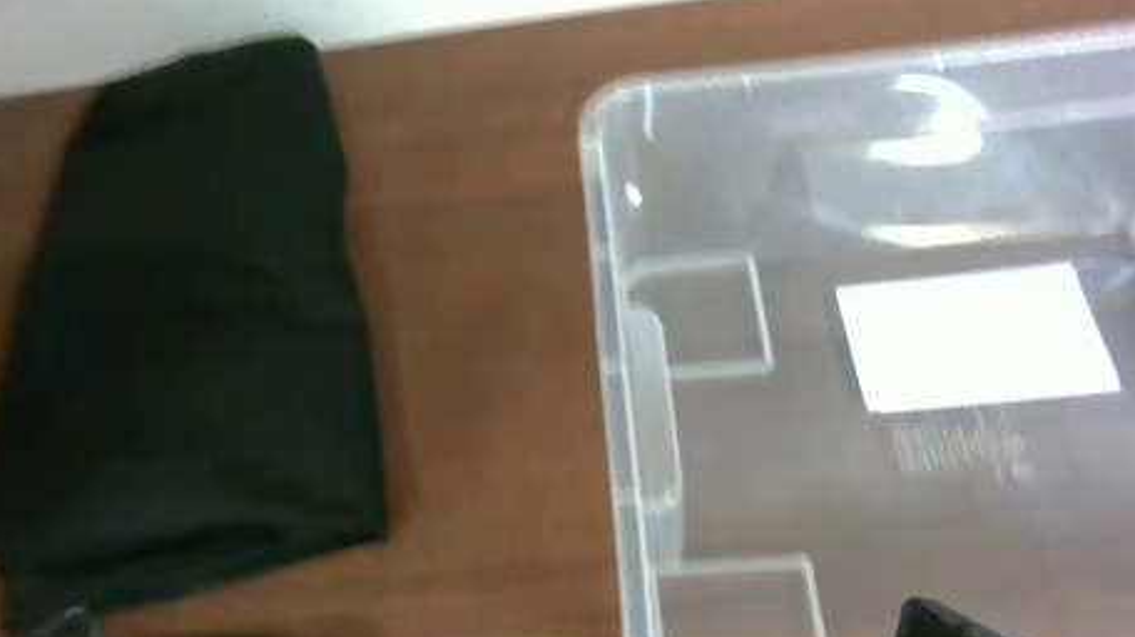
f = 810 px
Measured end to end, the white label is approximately 12.5 centimetres.
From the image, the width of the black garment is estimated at 19.5 centimetres.
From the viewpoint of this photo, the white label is 42.4 centimetres away.
